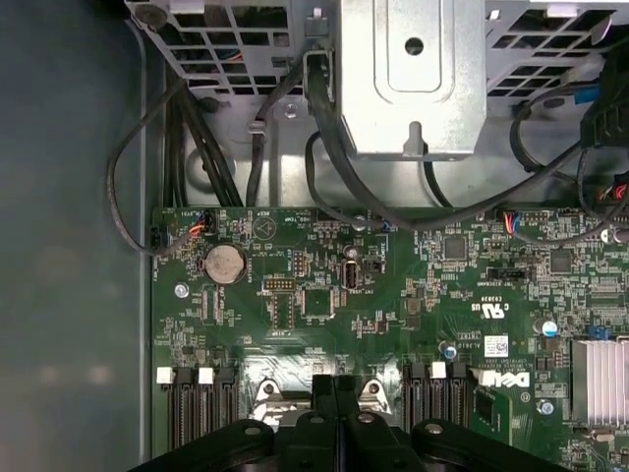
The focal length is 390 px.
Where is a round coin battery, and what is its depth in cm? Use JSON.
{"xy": [223, 265], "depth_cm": 20.2}
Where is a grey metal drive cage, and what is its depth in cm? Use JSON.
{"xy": [413, 79], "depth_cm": 12.8}
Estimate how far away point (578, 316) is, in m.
0.209
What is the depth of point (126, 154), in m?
0.183
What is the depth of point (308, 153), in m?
0.221
